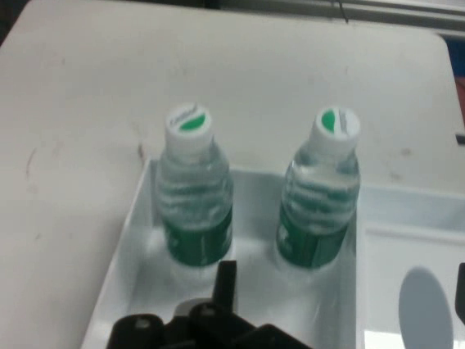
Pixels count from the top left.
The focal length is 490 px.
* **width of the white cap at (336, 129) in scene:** 0.030 m
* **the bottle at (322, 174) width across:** 0.056 m
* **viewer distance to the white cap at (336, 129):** 0.328 m
